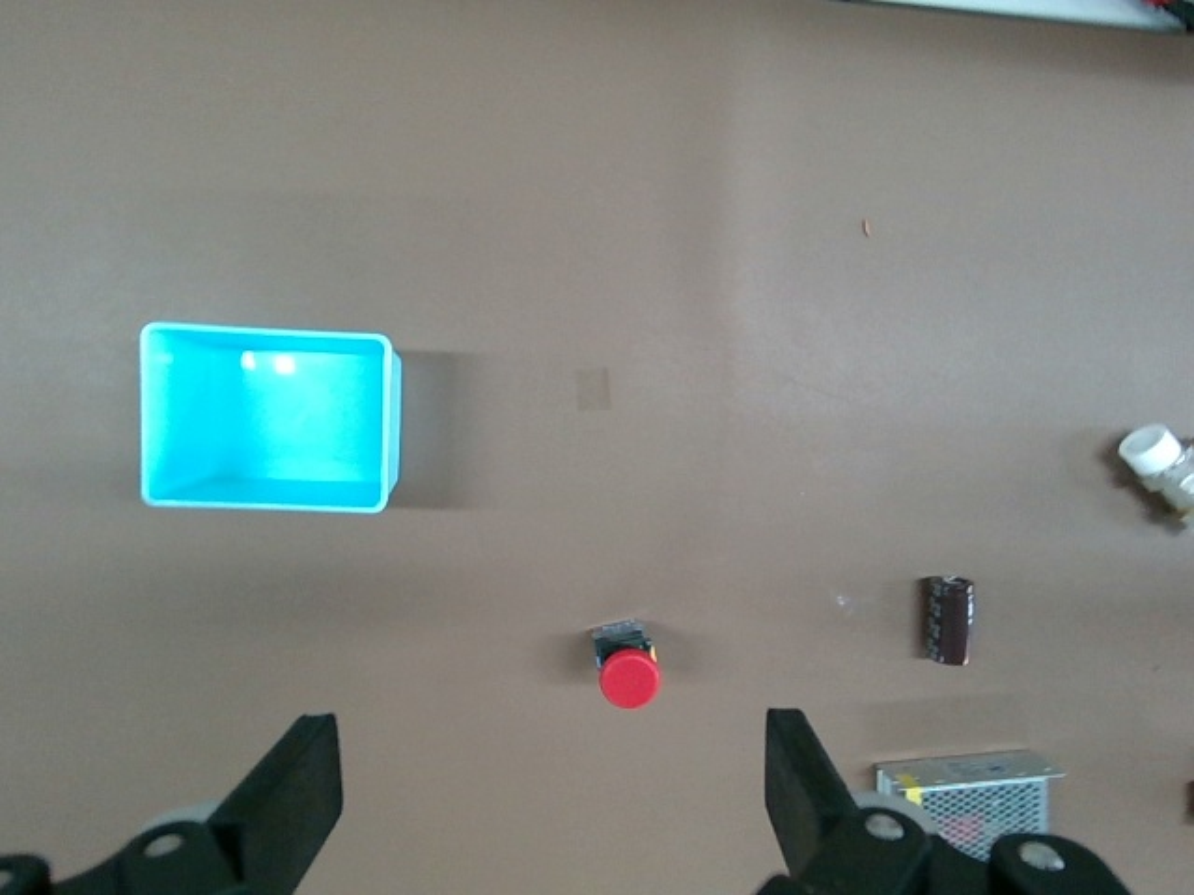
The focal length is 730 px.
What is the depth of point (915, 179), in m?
0.53
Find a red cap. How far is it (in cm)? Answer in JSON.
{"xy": [627, 672], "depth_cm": 46.4}
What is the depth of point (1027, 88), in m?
0.53
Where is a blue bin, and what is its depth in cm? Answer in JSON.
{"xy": [258, 418], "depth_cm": 50.0}
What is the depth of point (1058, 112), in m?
0.53
